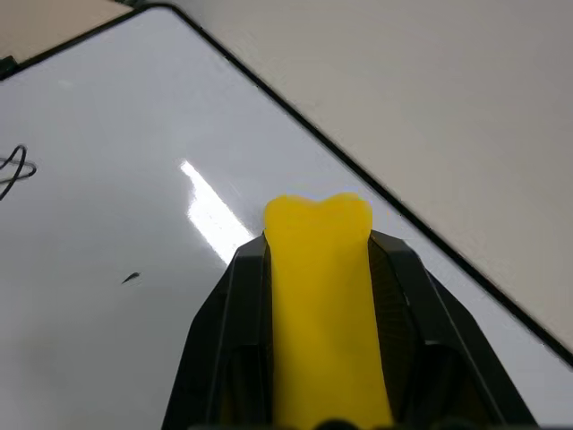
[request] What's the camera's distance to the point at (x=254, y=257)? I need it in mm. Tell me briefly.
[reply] Somewhere near 82mm.
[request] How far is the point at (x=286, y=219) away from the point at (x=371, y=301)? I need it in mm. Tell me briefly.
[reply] approx 31mm
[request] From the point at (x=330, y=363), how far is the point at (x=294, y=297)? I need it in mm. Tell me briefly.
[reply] ~17mm
